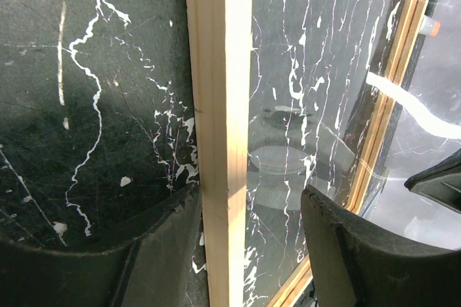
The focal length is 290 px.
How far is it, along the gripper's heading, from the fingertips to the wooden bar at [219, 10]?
1.8 cm.
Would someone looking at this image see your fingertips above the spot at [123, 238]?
Yes.
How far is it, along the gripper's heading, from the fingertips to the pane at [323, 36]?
10.8 cm.
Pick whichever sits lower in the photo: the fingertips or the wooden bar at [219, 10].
The fingertips.
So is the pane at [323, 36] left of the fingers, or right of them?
Right.
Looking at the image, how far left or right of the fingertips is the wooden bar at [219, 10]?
1.0 cm left.
